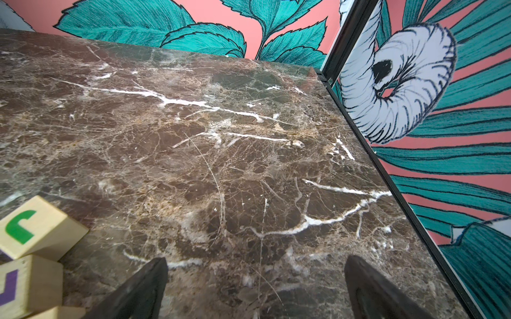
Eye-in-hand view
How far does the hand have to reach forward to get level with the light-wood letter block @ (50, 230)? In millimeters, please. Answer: 20 mm.
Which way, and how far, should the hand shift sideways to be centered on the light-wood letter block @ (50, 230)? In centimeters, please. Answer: 13 cm to the left.
